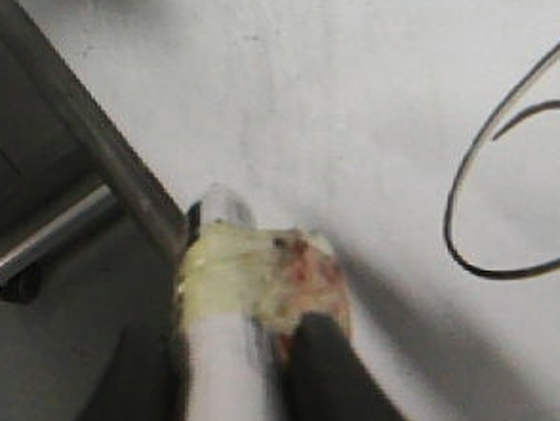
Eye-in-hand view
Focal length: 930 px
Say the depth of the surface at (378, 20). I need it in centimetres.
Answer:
approx. 24.3 cm
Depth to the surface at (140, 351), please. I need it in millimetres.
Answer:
approx. 106 mm
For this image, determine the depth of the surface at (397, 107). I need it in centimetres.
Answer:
approx. 24.2 cm
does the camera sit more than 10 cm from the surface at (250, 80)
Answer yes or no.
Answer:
yes
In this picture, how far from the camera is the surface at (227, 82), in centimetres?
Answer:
approx. 29.8 cm
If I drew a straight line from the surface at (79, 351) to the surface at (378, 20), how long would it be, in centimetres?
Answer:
approx. 125.1 cm
